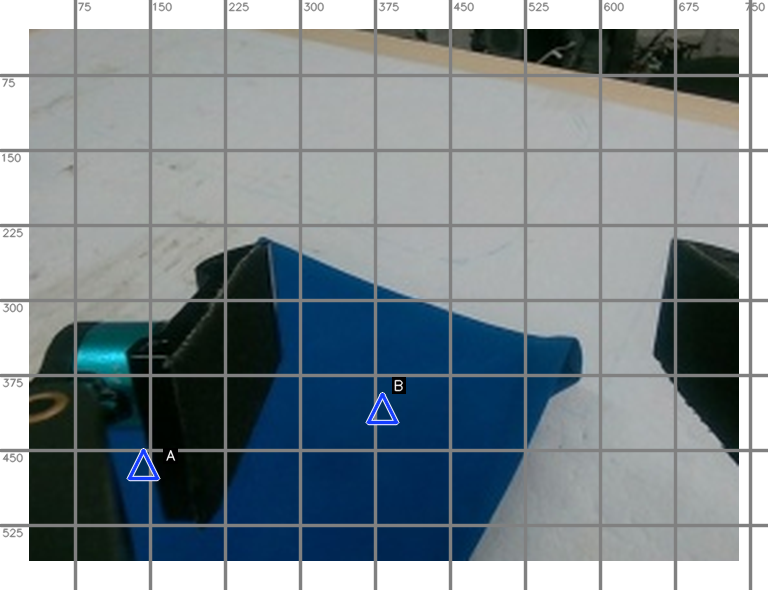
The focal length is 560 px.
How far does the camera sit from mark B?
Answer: The depth is 21.5 cm.
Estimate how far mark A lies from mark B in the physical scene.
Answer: About 9.2 cm.
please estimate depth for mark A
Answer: It's about 21.5 cm away.
